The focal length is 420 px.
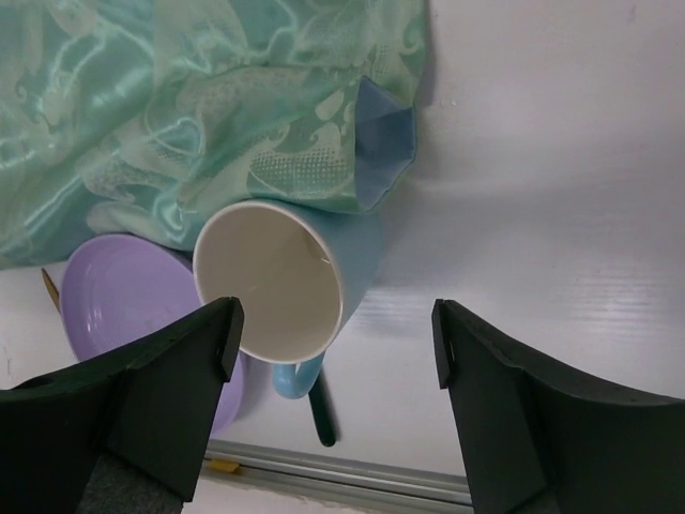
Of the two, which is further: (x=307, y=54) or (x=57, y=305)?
(x=57, y=305)

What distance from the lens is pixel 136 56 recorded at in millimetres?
291

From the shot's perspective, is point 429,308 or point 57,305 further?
point 57,305

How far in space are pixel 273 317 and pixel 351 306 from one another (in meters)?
0.051

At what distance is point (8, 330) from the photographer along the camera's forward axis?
475mm

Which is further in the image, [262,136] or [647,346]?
[647,346]

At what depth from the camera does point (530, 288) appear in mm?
256

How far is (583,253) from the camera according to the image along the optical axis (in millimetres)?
238

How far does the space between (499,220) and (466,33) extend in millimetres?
104

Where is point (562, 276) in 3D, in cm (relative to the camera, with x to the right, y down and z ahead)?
(12.4, 1.4, 24.7)

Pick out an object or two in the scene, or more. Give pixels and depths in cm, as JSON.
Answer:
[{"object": "mug", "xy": [294, 284], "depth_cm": 24.3}]

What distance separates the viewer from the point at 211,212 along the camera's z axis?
0.694ft

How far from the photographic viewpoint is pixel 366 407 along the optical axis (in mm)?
330

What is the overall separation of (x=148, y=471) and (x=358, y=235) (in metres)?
0.143

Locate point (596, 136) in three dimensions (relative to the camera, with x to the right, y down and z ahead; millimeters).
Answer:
(128, -61, 218)

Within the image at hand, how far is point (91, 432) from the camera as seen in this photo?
0.225 feet

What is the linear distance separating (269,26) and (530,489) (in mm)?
267

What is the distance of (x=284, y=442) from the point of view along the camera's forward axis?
1.234 ft
